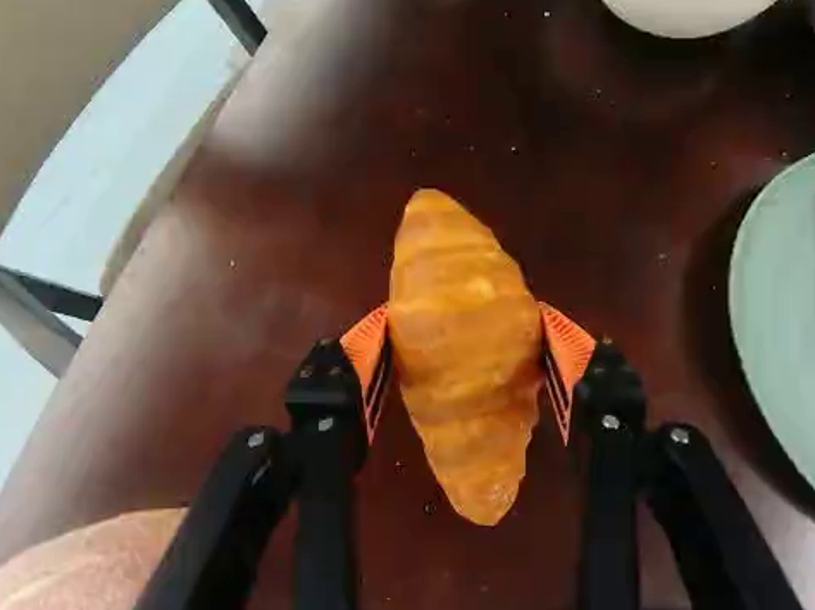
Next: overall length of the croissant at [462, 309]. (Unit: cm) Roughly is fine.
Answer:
approximately 13cm
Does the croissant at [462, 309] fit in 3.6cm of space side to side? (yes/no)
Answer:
no
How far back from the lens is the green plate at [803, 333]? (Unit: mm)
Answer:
approximately 245mm
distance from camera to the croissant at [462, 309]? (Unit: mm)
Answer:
approximately 160mm
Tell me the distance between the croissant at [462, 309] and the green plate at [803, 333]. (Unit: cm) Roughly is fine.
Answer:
approximately 22cm
